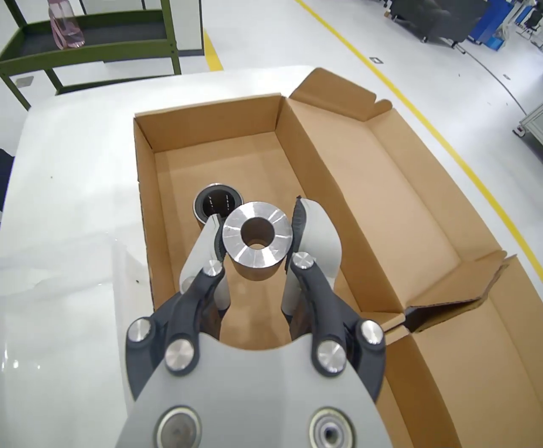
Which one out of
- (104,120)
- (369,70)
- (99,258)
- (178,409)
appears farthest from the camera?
(369,70)

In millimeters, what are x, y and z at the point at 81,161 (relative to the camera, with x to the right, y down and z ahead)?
(-279, -81, 297)

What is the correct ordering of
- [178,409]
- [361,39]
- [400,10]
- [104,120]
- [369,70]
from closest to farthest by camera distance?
[178,409] → [104,120] → [369,70] → [361,39] → [400,10]

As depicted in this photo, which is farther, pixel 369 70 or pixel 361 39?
pixel 361 39

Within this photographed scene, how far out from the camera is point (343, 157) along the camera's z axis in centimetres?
27.3

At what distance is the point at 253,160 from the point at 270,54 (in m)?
1.754

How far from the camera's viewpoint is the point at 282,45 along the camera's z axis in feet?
5.497

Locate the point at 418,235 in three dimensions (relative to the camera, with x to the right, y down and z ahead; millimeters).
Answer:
(201, 27, 255)

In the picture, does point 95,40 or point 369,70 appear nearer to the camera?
point 95,40

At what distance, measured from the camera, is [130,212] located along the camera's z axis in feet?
0.883

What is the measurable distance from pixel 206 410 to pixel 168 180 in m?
0.290

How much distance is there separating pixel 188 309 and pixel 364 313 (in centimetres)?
22.1

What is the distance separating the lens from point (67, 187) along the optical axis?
0.906 ft

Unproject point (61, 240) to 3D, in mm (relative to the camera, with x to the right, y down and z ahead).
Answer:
(-257, 32, 244)

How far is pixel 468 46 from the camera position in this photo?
2.335 m

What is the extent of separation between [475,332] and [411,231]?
131 millimetres

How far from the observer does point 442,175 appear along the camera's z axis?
32.1cm

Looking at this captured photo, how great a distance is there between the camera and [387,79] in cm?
160.4

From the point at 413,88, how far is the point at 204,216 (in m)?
2.172

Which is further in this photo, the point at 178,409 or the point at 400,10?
the point at 400,10

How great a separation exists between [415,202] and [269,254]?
315 millimetres

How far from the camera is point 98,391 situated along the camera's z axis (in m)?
0.184

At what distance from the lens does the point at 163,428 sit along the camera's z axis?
1.68 inches
